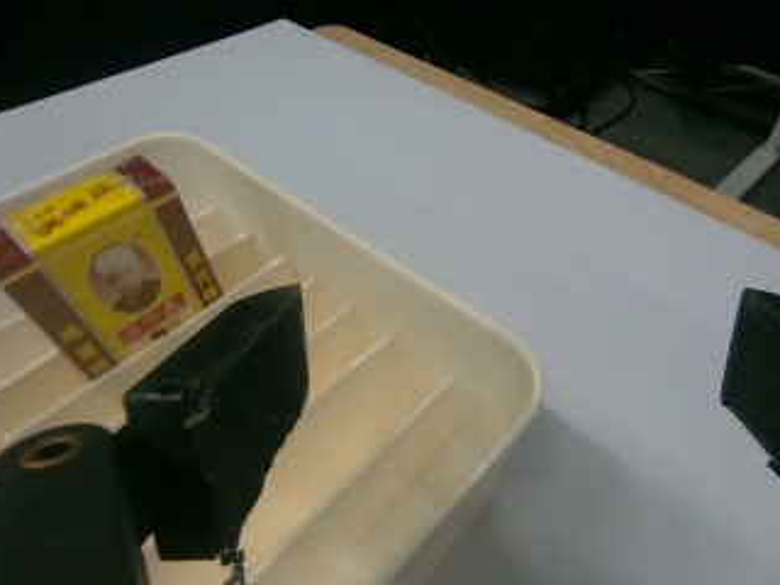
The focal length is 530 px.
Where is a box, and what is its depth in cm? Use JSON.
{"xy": [96, 259], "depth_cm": 17.5}
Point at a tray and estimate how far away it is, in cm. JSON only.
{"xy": [422, 408], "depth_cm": 19.5}
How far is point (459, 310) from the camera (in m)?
0.192
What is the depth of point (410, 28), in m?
1.485
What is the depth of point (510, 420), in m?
0.195
